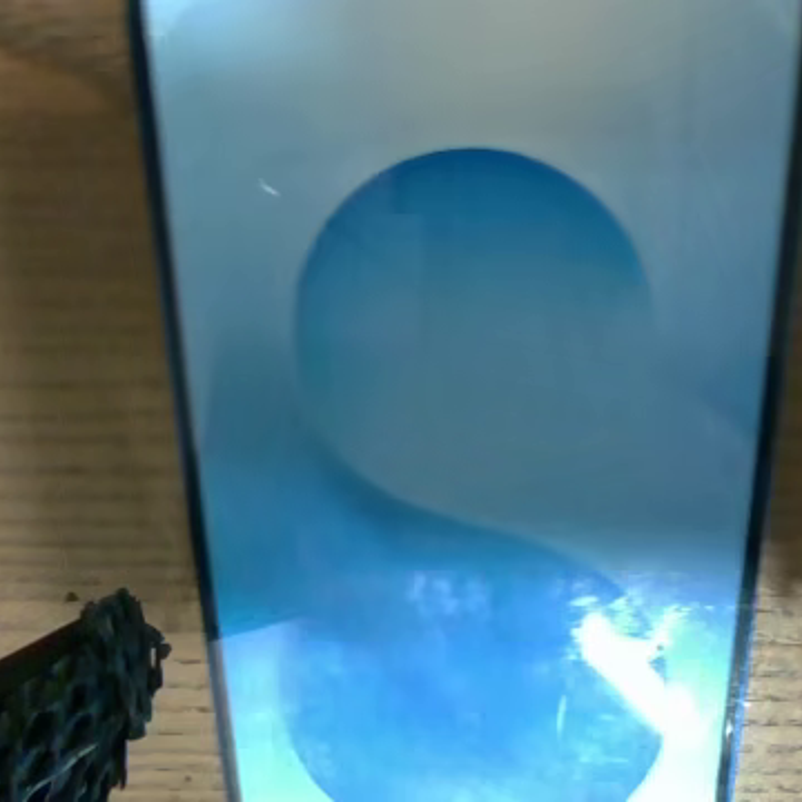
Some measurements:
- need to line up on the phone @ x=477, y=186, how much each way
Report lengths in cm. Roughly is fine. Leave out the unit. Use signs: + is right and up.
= [+0, +6]
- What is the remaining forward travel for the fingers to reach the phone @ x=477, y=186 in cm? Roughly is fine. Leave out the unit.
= 2
